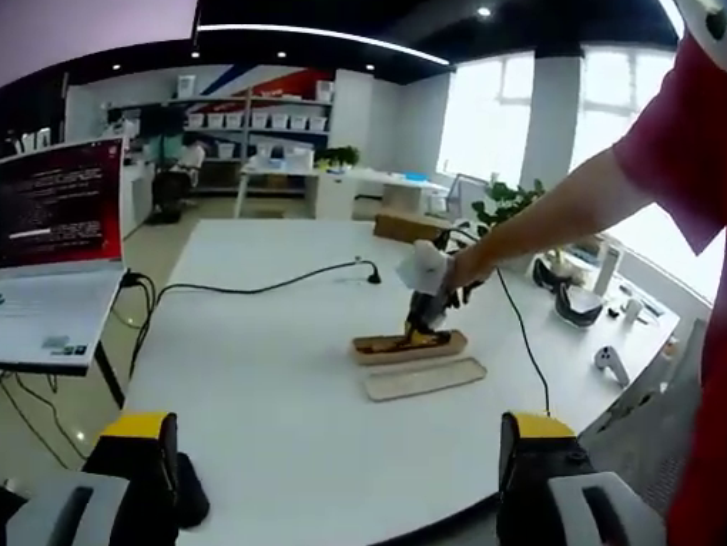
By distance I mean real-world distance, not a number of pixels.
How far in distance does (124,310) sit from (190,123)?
4444 mm

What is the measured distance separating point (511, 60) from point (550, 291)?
3752mm

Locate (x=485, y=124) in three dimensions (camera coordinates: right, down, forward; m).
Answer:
(1.723, -2.076, 3.626)

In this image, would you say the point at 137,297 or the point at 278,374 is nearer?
the point at 278,374

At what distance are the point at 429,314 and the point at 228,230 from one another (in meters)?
0.84

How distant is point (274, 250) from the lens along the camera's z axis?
3.016 feet

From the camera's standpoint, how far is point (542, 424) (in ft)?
0.28

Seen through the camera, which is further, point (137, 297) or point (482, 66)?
point (482, 66)

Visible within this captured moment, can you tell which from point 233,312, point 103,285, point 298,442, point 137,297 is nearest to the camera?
point 298,442

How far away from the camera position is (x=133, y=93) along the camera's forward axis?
12.998 feet

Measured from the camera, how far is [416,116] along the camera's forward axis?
5266mm

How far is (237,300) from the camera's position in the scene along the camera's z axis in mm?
625

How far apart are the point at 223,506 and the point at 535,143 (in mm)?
3668

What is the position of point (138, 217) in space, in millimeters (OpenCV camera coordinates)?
(-3024, -776, 3214)

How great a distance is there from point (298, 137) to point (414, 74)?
2.66m

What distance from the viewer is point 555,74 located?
226.4 cm

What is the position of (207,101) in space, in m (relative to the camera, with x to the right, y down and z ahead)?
(-2.972, -3.340, 4.589)

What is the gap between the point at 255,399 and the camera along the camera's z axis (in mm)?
391

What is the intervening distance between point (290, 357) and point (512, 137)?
12.560 feet

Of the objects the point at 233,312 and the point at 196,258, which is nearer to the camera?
the point at 233,312

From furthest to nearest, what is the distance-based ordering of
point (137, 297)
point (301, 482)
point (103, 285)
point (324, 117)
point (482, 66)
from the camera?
point (324, 117), point (482, 66), point (137, 297), point (103, 285), point (301, 482)

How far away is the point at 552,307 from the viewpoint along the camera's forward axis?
848 millimetres

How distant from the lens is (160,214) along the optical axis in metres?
3.49
